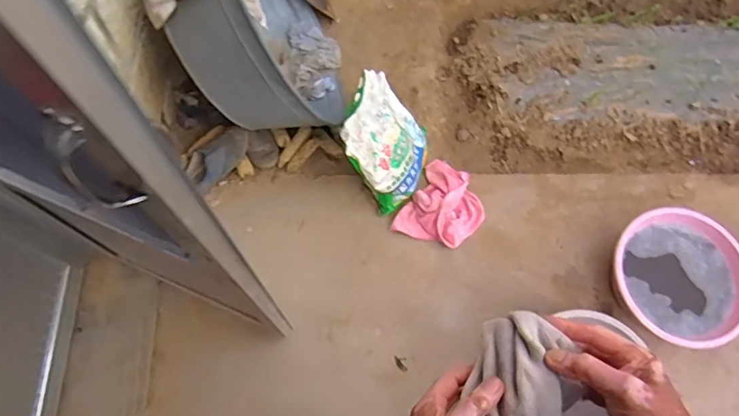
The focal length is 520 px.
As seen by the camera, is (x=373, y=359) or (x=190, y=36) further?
(x=373, y=359)

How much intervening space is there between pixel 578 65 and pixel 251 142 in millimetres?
1113

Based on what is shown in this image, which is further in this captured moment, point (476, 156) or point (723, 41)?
point (723, 41)

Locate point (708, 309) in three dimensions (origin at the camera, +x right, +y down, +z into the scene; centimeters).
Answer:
(90.6, 27.2, 136.7)

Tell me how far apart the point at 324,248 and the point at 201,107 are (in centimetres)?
58.6

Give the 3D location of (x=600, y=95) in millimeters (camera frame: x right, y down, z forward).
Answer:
(764, -371, 1711)

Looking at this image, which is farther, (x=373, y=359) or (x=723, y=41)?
(x=723, y=41)

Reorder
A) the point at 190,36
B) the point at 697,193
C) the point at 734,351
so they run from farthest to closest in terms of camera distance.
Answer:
the point at 697,193 → the point at 734,351 → the point at 190,36

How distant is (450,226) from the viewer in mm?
1489

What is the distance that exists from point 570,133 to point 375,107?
708 mm

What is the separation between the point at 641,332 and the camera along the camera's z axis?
1336 mm

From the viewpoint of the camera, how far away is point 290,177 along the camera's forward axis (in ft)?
5.103

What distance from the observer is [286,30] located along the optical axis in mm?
1679

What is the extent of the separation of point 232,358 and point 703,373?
1.256 metres

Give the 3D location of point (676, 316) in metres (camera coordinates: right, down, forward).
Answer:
(0.810, 0.286, 1.348)

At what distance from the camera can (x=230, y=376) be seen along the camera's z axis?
1.324 meters

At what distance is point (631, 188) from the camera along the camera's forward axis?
1596 mm

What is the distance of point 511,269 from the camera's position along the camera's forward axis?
58.27 inches

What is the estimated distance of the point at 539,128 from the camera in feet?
5.482

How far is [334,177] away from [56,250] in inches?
29.70

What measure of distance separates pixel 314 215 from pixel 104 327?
0.638 m

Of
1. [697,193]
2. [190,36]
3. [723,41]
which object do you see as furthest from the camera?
[723,41]

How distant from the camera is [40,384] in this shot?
121.7 centimetres
